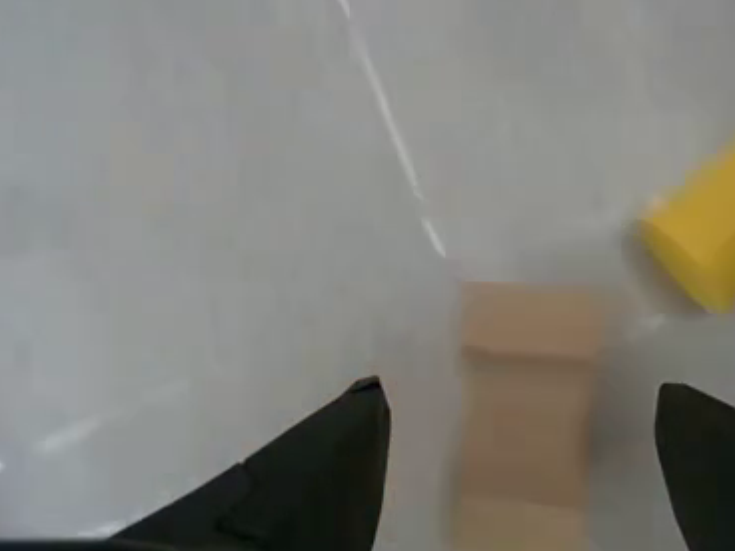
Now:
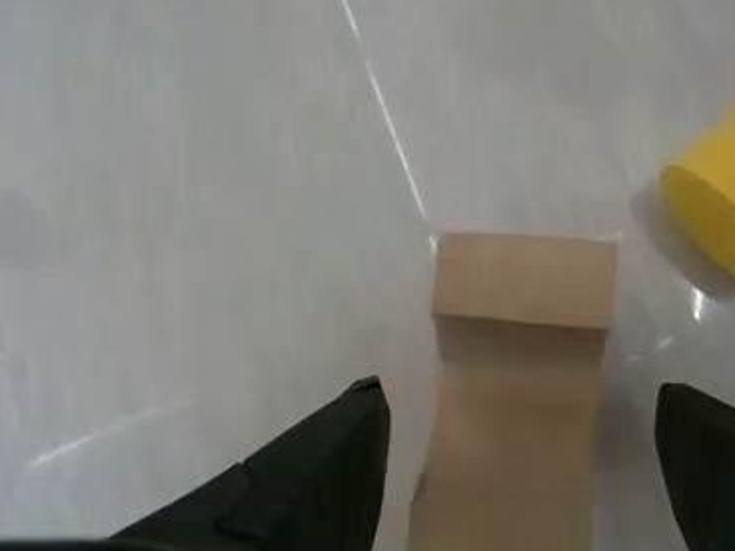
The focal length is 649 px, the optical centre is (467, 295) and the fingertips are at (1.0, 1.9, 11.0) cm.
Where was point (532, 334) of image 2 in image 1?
[540, 351]
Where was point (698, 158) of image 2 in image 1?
[665, 213]
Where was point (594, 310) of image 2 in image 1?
[586, 345]
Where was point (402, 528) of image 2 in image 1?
[426, 507]
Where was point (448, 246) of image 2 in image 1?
[469, 291]
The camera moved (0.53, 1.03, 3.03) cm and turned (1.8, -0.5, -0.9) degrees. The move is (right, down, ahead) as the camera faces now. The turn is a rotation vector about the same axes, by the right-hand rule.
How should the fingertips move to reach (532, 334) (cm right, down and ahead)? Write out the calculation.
In image 1: (540, 351)
Lens distortion: small
With the camera's turn undone = (540, 351) rotated by (-1.8, 0.5, 0.9) degrees = (545, 373)
Parallax in y = 373 - 334 = 39 px
Pixels from centre = 373 - 295 = 78 px
Depth = (focal length * move down - pixels from centre * move ahead) / parallax = (649 * 1.03 - 78 * 3.03) / 39 = (668.47 - 236.34) / 39 = 432.13 / 39 = 11.1 cm
Right of the camera = (x - centre x) * depth / focal length = (532 - 467) * 11.1 / 649 = 1.1 cm
Down from the camera = (y - centre y) * depth / focal length = (334 - 295) * 11.1 / 649 = 0.7 cm
Offset = (right, down, depth) - fingertips = (1.1, 0.7, 11.1) - (1.0, 1.9, 11.0) = (0.1, -1.2, 0.1) cm
Between the fingers? maybe
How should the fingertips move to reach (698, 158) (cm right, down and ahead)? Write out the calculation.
In image 1: (665, 213)
Lens distortion: small
With the camera's turn undone = (665, 213) rotated by (-1.8, 0.5, 0.9) degrees = (672, 237)
Parallax in y = 237 - 158 = 79 px
Pixels from centre = 237 - 295 = -58 px
Depth = (focal length * move down - pixels from centre * move ahead) / parallax = (649 * 1.03 - (-58) * 3.03) / 79 = (668.47 - (-175.74)) / 79 = 844.21 / 79 = 10.7 cm
Right of the camera = (x - centre x) * depth / focal length = (698 - 467) * 10.7 / 649 = 3.8 cm
Down from the camera = (y - centre y) * depth / focal length = (158 - 295) * 10.7 / 649 = -2.3 cm
Offset = (right, down, depth) - fingertips = (3.8, -2.3, 10.7) - (1.0, 1.9, 11.0) = (2.8, -4.2, -0.3) cm
Between the fingers? no
